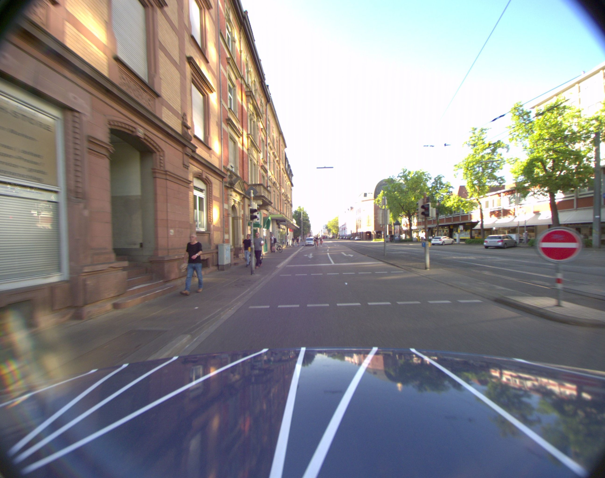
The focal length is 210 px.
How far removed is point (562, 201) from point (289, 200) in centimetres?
3610

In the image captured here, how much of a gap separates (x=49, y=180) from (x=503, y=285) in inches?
456

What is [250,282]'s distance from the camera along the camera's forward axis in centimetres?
846

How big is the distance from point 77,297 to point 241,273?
6.34 m

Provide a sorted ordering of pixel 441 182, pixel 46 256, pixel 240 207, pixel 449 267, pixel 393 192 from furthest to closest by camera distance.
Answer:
pixel 393 192
pixel 441 182
pixel 240 207
pixel 449 267
pixel 46 256

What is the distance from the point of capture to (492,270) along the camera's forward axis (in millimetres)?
9527

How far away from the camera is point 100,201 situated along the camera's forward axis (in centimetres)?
446

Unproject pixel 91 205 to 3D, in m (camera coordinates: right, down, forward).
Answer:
(-4.23, -0.70, 4.23)

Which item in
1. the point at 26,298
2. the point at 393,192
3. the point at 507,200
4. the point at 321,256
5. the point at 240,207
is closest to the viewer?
the point at 26,298

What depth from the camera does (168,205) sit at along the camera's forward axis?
644cm

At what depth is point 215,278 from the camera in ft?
29.6

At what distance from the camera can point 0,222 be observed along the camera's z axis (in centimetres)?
322

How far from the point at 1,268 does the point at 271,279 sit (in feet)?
22.5

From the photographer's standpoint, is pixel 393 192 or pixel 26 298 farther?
pixel 393 192

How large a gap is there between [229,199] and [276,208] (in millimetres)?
15010

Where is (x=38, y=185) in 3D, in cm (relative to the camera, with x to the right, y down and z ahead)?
(-450, -94, 361)

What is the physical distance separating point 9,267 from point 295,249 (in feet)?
85.1

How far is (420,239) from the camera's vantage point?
165 ft

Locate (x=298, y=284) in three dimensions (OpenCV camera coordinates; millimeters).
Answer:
(-210, 1648, 8100)

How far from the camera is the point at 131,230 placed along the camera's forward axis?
20.4 ft

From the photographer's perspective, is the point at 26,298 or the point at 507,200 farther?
the point at 507,200

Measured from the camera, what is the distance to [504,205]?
32344 millimetres

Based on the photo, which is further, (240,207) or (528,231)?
(528,231)
